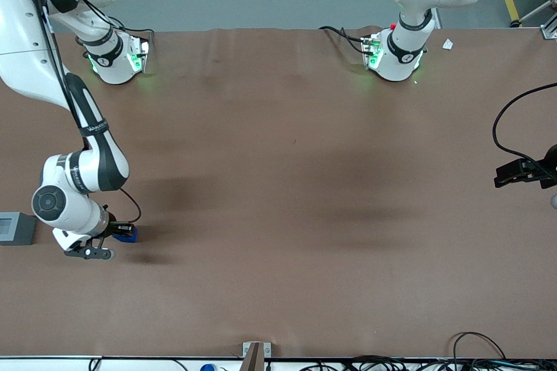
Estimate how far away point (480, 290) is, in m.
1.008
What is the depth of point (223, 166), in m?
1.169
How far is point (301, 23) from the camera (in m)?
2.455
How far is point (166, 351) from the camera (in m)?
0.968
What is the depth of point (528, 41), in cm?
133.7
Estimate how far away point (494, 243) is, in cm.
105.8
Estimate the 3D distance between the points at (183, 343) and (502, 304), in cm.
93.4
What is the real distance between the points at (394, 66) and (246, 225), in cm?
77.7
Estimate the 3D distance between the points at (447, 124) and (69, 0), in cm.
119.4
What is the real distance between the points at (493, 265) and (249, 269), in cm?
74.1
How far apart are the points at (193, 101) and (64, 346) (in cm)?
88.5
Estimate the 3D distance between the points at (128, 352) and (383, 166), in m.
0.976
